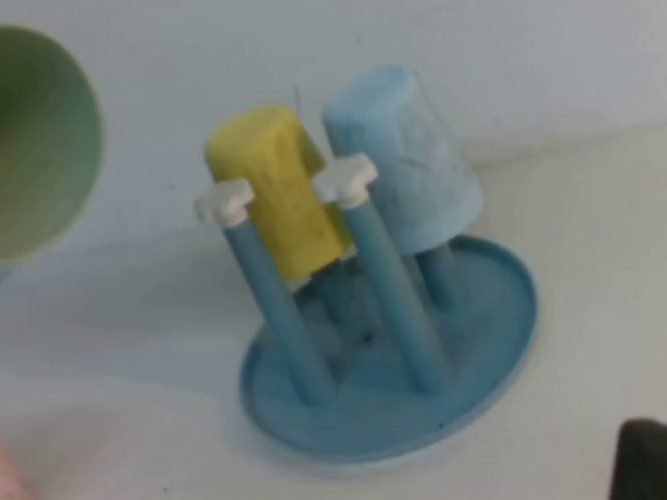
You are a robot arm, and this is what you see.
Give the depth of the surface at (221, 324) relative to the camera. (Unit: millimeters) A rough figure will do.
approximately 609 mm
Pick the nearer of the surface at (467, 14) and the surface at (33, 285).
the surface at (467, 14)
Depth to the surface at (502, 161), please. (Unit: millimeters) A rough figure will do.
approximately 629 mm
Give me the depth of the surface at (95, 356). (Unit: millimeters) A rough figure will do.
approximately 642 mm
